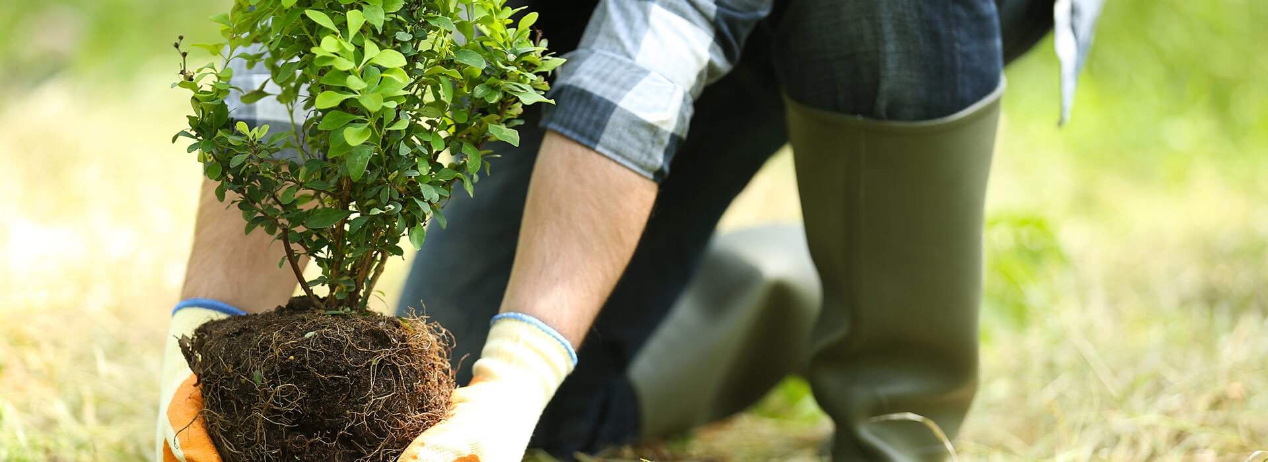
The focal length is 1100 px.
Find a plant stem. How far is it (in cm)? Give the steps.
Position in the image: (297, 268)
Endpoints: (282, 228), (322, 309)
Size in pixels = √((322 − 282)² + (309 − 228)²) = 90 px
Actual size ≈ 7.2 cm
Depth = focal length × actual size / size in pixels = 1100 × 7.2 / 90 = 88.0 cm
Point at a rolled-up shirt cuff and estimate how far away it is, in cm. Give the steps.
Position in the image: (620, 110)
Endpoints: (557, 80), (681, 142)
Size in pixels = √((681 − 557)² + (142 − 80)²) = 139 px
Actual size ≈ 12.8 cm
Depth = focal length × actual size / size in pixels = 1100 × 12.8 / 139 = 101.3 cm
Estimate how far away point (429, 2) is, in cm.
84.5
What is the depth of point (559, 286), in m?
0.996
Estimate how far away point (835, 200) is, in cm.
126.1
